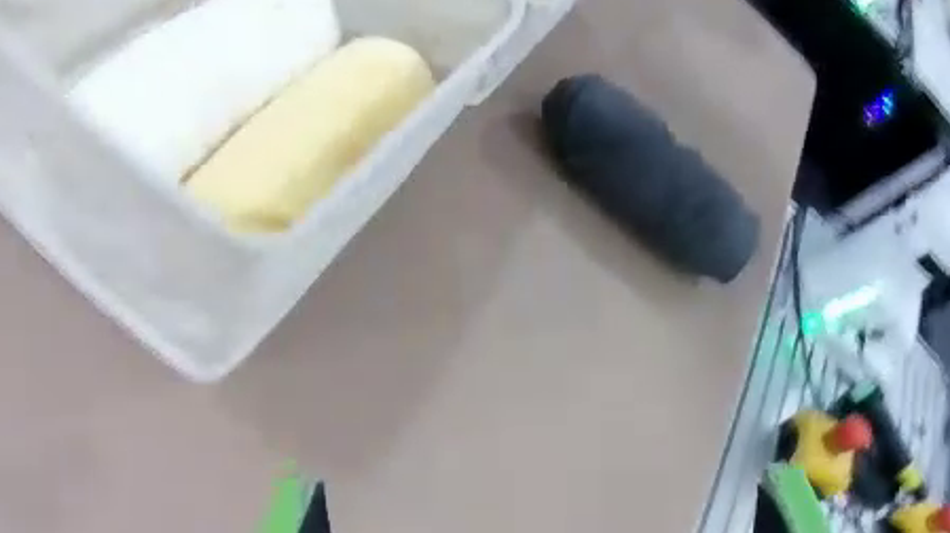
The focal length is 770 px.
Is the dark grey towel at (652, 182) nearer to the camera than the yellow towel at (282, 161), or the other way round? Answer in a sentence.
In this photo, of the yellow towel at (282, 161) and the dark grey towel at (652, 182), the one closer to the camera is the yellow towel.
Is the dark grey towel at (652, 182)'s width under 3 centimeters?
No
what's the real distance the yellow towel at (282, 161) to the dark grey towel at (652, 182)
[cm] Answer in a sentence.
Between the yellow towel at (282, 161) and the dark grey towel at (652, 182), the distance is 30.1 centimeters.
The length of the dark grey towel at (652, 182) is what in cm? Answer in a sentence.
A ruler laid along the dark grey towel at (652, 182) would read about 21.0 centimeters.
